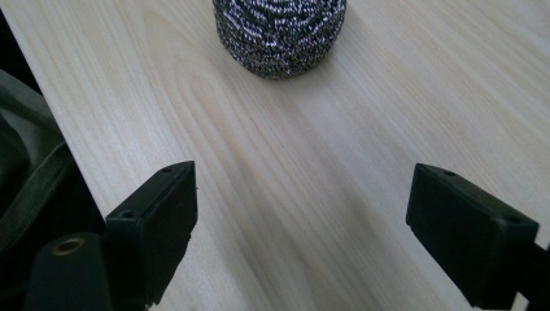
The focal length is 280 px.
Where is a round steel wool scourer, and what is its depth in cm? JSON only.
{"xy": [278, 34], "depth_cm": 11.4}
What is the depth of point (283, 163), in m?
0.134
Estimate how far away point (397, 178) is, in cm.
12.9
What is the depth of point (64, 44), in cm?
15.4
